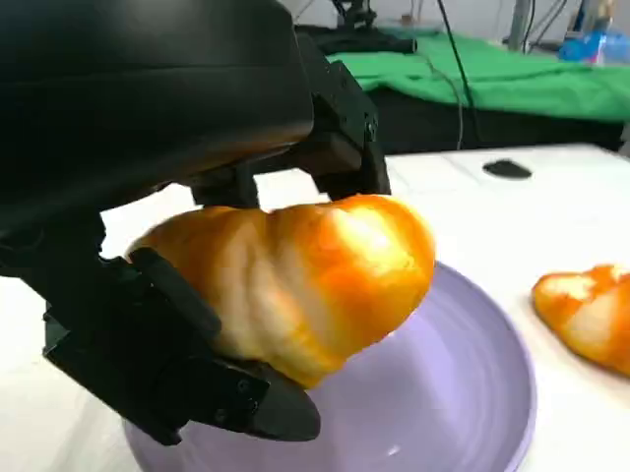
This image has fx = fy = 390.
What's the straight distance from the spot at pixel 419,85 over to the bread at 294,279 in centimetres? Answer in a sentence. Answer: The distance of the spot at pixel 419,85 from the bread at 294,279 is about 47.1 cm.
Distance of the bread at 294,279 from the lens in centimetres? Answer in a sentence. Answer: The estimated depth of the bread at 294,279 from the camera is 10.1 cm.
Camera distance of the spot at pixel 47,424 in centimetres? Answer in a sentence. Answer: Relative to the camera, the spot at pixel 47,424 sits at a depth of 18.3 cm.
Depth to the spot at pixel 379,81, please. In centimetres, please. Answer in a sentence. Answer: The camera sees the spot at pixel 379,81 at a depth of 49.0 cm.
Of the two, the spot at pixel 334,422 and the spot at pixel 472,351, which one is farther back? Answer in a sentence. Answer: Of the spot at pixel 334,422 and the spot at pixel 472,351, the one farther from the camera is the spot at pixel 472,351.
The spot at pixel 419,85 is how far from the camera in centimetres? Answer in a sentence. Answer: The spot at pixel 419,85 sits 50.0 cm from the camera.
